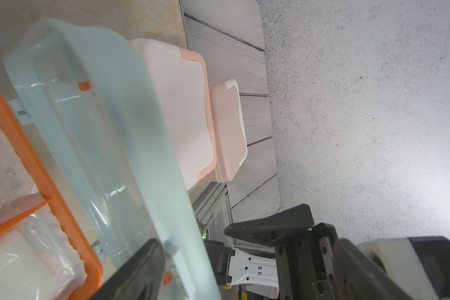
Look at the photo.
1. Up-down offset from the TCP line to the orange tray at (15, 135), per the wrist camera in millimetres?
6 mm up
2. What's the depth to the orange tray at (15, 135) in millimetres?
about 167 mm
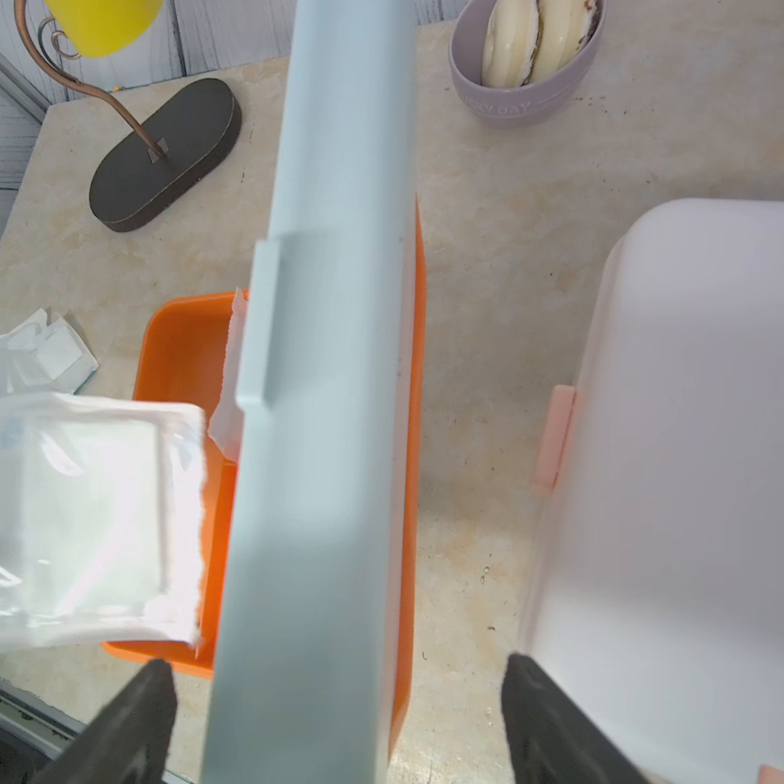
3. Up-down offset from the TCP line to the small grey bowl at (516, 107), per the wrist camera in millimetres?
134 mm up
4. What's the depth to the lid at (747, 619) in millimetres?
about 144 mm
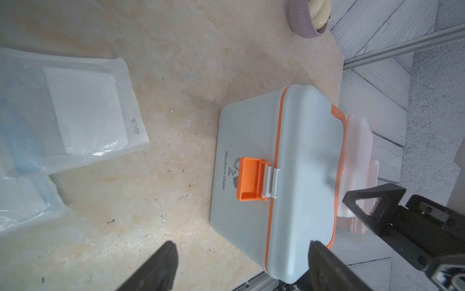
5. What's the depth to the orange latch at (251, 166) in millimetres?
about 183 mm
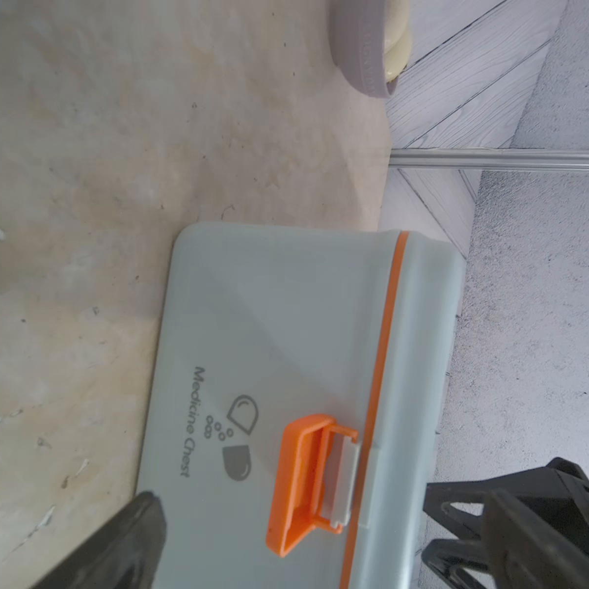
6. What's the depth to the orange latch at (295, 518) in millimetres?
about 133 mm
